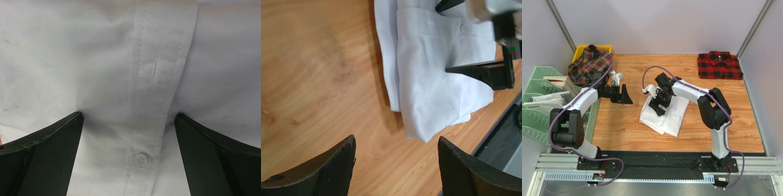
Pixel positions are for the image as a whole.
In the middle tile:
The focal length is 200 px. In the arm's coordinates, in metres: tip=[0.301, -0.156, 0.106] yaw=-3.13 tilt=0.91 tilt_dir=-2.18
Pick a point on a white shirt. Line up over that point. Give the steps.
White shirt: at (439, 85)
Going straight down, the gripper lands at: (341, 118)
Gap right in the picture ≈ 0.128 m
Gap up in the picture ≈ 0.037 m
Picture right, in the arm's axes = (cos(yaw), sin(yaw)) = (cos(-3.13), sin(-3.13)) = (-1.000, -0.012)
Picture up, in the arm's axes = (-sin(yaw), cos(yaw)) = (0.012, -1.000)
Move = gap right × picture right + gap up × picture up = 0.128 × (-1.000, -0.012) + 0.037 × (0.012, -1.000) = (-0.128, -0.039) m
New position = tip + move = (0.301, -0.156) + (-0.128, -0.039) = (0.173, -0.195) m
Distance to move = √((-0.128)² + (-0.039)²) = 0.134 m
Already lined up (within 0.02 m)? 0.134 ≥ 0.02, so no
